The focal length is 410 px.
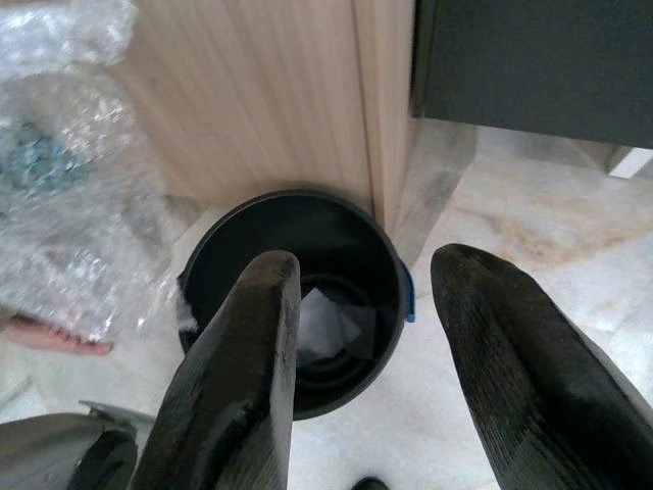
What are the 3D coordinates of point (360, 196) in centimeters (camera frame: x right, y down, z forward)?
(4.8, -5.8, 56.8)

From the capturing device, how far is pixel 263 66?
342 millimetres

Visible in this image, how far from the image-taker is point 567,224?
2.518 feet

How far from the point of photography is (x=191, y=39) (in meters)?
0.329

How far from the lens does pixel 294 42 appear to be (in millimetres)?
306

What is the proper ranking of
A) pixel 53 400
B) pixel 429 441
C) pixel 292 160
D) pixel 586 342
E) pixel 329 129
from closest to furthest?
pixel 586 342
pixel 329 129
pixel 292 160
pixel 429 441
pixel 53 400

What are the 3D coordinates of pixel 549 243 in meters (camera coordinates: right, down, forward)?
(0.417, 0.008, 0.762)

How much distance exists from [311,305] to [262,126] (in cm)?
37.0

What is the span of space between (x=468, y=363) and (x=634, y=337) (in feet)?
2.611

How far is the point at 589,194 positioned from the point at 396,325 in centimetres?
53.8

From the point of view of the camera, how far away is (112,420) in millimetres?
451

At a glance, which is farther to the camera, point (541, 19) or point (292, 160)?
point (292, 160)

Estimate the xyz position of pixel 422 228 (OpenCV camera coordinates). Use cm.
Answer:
(19.2, -2.1, 81.2)

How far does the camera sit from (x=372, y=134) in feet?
1.356

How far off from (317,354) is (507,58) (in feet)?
1.661

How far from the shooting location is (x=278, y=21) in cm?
29.0

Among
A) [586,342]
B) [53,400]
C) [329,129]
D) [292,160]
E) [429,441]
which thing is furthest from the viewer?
[53,400]

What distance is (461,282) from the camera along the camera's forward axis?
8.2 cm

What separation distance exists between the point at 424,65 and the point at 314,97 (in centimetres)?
21.4

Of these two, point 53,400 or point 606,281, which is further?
point 53,400

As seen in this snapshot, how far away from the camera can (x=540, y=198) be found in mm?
792

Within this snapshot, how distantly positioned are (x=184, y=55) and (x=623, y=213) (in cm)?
79.2

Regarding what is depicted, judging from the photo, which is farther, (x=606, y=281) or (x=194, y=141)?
(x=606, y=281)
